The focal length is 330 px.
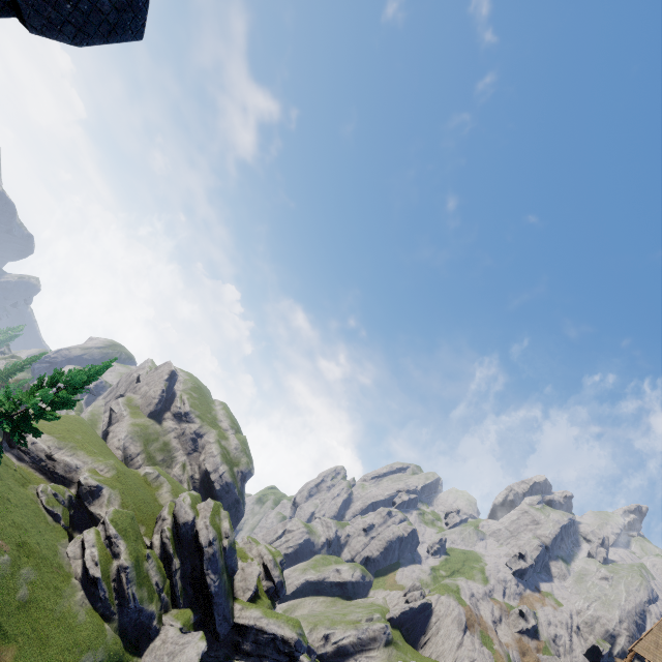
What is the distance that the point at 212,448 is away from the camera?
74875 millimetres

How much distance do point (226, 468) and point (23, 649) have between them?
38736mm

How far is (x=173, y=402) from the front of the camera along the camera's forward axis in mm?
79875

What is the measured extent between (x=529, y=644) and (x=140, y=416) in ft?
344

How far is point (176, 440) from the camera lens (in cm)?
7462

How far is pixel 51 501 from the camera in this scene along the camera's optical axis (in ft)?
140

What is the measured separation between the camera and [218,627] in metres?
44.3

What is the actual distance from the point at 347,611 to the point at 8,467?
222 feet

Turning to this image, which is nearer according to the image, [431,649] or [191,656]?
[191,656]

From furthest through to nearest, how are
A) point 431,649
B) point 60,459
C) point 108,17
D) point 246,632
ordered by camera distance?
point 431,649, point 60,459, point 246,632, point 108,17

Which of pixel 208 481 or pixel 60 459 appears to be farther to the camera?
pixel 208 481

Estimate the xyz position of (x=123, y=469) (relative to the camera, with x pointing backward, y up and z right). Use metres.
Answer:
(-55.12, -23.00, -34.54)

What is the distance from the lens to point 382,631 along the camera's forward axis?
64.6m

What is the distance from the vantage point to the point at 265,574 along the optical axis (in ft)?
186

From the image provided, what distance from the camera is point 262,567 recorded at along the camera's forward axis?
5734 centimetres

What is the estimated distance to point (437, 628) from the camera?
72.5 meters

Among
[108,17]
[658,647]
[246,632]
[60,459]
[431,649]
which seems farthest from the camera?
[431,649]

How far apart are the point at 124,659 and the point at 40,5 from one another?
179ft

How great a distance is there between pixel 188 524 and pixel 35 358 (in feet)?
186

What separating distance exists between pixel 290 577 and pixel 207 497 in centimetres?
3040

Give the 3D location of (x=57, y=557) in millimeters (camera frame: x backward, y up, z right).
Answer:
(-37031, -25285, -30609)

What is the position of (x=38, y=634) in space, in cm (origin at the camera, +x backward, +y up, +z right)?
(-3516, -3224, -3104)
